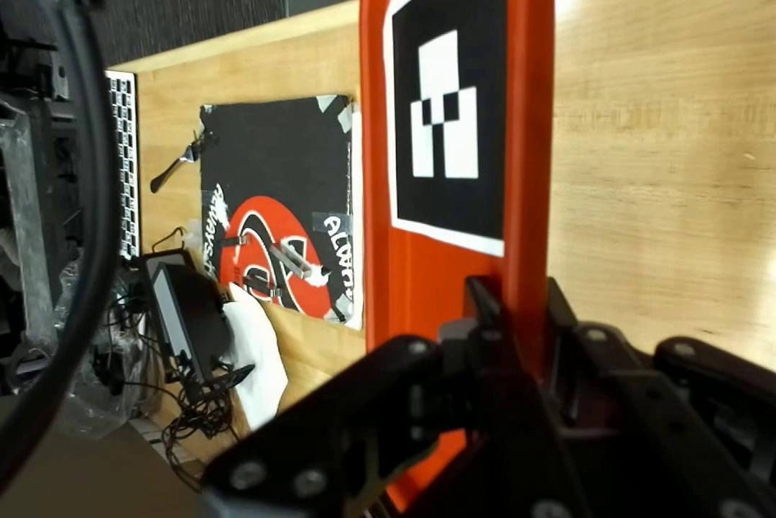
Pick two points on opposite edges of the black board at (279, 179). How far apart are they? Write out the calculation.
Physical size: about 21.6 cm
Edge pixels: (276, 101), (286, 307)
Size in pixels = sqrt((286 - 276)^2 + (307 - 101)^2) = 206 px
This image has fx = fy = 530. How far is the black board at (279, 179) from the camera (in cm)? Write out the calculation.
Depth = focal length * physical size / size in pixels = 530 * 21.6 / 206 = 55.6 cm
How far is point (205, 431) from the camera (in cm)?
71.1
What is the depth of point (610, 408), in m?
0.102
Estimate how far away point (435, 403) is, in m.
0.120
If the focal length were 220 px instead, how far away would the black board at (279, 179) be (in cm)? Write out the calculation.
Depth = focal length * physical size / size in pixels = 220 * 21.6 / 206 = 23.1 cm
